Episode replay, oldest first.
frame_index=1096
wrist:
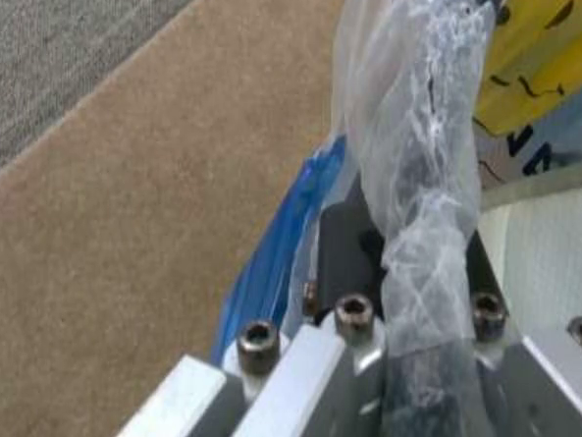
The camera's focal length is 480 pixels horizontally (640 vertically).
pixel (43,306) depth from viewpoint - 440 mm.
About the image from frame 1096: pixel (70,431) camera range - 406 mm.
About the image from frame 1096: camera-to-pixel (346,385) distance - 89 mm.
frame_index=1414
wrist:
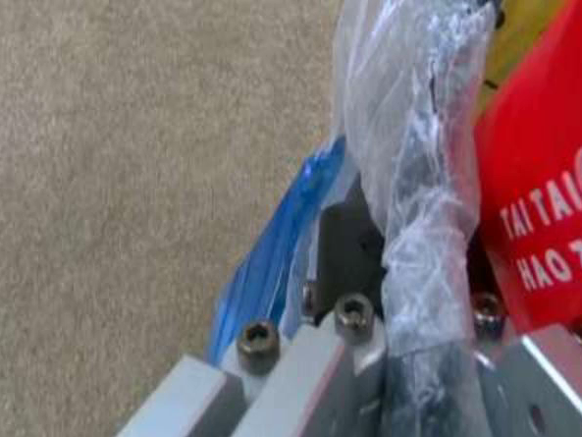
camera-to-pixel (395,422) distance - 95 mm.
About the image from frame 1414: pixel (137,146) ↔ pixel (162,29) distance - 99 mm.
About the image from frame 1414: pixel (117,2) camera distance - 463 mm.
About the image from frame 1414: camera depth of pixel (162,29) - 467 mm.
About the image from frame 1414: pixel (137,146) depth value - 423 mm.
